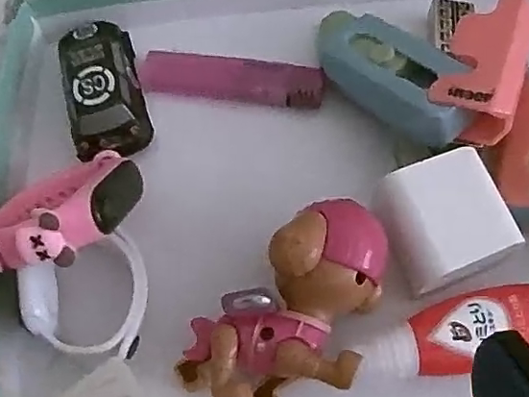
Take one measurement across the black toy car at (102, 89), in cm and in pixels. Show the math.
Physical span ≈ 3.2 cm
Edge pixels: (65, 99), (139, 81)
Span in the image = √((139 − 65)² + (99 − 81)²) = 76 px
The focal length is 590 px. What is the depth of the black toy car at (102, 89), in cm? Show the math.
Distance from the camera = focal length × physical span ÷ span in the image = 590 × 3.2 ÷ 76 = 24.8 cm
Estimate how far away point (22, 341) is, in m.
0.213
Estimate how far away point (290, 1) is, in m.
0.275
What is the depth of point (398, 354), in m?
0.180
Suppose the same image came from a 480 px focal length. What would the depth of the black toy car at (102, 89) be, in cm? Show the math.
Distance from the camera = focal length × physical span ÷ span in the image = 480 × 3.2 ÷ 76 = 20.2 cm
